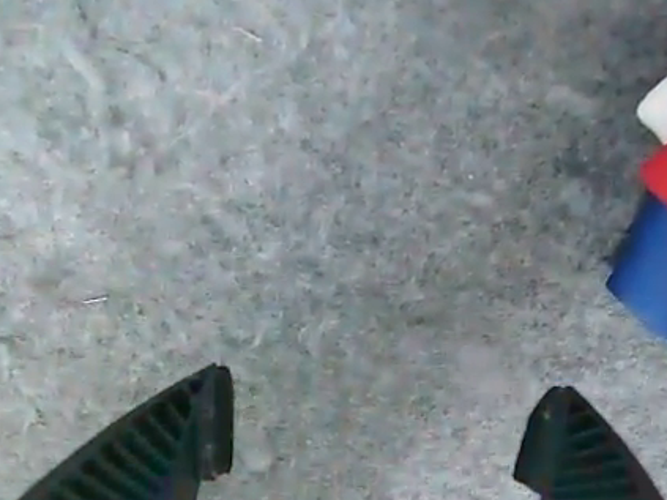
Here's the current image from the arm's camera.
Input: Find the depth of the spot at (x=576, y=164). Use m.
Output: The spot at (x=576, y=164) lies at roughly 0.198 meters from the camera.
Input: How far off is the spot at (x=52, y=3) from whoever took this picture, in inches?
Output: The spot at (x=52, y=3) lies at roughly 6.9 inches from the camera.
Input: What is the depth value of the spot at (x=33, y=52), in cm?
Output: Looking through the camera, the spot at (x=33, y=52) is about 17.9 centimeters away.
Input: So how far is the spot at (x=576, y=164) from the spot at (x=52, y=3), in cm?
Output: The vector from the spot at (x=576, y=164) to the spot at (x=52, y=3) has a length of 14.1 centimeters.
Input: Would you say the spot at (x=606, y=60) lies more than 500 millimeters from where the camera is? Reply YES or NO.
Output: NO
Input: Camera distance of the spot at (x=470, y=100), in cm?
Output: The range from the camera to the spot at (x=470, y=100) is 18.9 centimeters.
